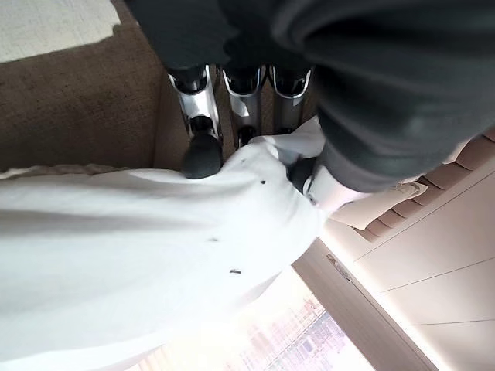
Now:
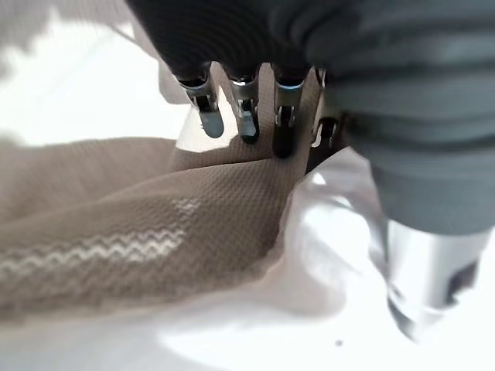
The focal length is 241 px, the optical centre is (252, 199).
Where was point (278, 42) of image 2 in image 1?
on the gripper
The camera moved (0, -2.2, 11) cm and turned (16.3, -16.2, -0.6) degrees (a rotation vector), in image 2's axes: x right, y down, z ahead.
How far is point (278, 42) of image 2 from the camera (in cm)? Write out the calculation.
In image 1: it moves with the camera, so can't triangulate
Estimated depth ≈ 6.9 cm
